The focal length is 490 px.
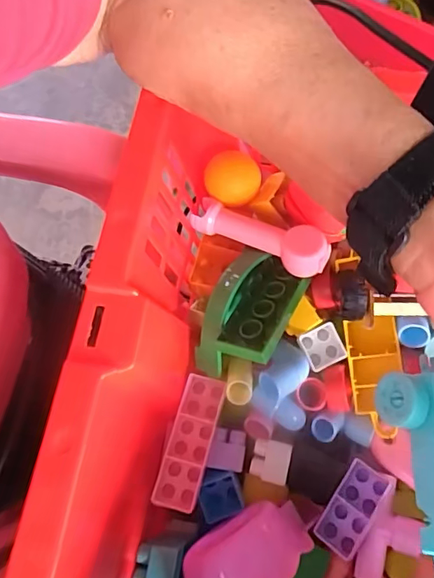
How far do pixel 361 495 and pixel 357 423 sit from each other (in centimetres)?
4.1

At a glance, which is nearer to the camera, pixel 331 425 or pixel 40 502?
pixel 40 502

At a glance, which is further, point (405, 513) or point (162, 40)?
point (405, 513)

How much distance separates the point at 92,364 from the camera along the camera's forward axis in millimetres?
221

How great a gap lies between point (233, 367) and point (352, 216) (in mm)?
145

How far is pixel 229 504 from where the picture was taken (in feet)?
1.032

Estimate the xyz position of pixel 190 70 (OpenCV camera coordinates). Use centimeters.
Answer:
(-1.1, -9.9, 21.0)

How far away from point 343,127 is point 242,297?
141 millimetres

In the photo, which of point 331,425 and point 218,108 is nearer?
point 218,108

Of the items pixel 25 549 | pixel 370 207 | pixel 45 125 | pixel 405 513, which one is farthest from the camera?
pixel 45 125

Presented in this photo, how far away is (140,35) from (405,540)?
1.012 feet

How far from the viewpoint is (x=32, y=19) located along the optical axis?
0.662 feet

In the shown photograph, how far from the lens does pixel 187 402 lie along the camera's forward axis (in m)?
0.312

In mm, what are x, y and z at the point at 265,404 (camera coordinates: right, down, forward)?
(31, 69, 306)

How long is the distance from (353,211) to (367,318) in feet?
0.388

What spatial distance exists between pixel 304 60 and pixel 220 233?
137 millimetres

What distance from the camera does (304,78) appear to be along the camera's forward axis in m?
0.190

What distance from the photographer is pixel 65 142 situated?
1.298ft

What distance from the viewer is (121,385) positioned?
234 mm

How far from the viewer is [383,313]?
0.291m

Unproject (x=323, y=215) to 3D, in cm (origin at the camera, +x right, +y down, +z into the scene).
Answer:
(6.5, -4.6, 28.7)

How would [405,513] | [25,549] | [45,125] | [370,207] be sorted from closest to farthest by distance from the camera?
[370,207]
[25,549]
[405,513]
[45,125]

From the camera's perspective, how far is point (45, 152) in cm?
39.4
